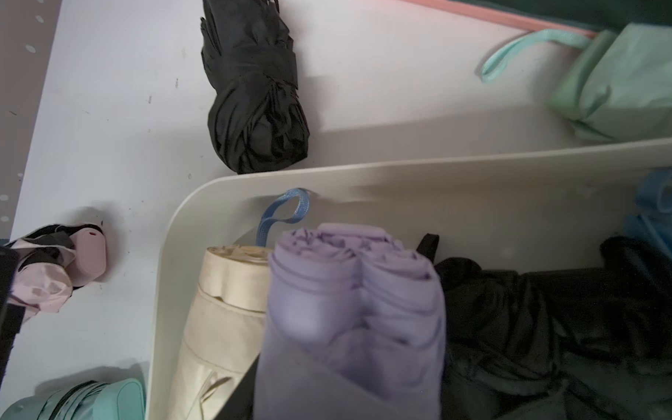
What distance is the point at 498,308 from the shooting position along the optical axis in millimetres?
124

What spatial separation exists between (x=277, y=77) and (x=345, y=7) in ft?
0.360

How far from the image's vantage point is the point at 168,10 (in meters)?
0.311

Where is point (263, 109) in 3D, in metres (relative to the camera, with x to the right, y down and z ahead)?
(-0.055, -0.071, 0.188)

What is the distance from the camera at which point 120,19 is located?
33.2 centimetres

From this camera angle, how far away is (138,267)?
0.879ft

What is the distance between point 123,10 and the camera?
333 mm

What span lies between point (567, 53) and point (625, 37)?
0.046 metres

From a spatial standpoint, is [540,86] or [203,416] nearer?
[203,416]

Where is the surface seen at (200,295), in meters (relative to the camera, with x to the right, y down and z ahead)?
(-0.072, 0.042, 0.133)

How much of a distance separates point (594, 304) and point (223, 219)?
23.4cm

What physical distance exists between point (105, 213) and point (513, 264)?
0.412 m

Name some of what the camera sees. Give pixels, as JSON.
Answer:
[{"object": "lilac umbrella", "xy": [350, 312]}]

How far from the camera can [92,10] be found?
1.150ft

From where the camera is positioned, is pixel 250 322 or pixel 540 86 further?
pixel 540 86

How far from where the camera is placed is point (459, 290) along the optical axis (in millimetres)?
141

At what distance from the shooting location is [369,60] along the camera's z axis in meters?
0.232

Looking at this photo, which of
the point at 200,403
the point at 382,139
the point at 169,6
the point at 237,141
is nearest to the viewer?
the point at 200,403
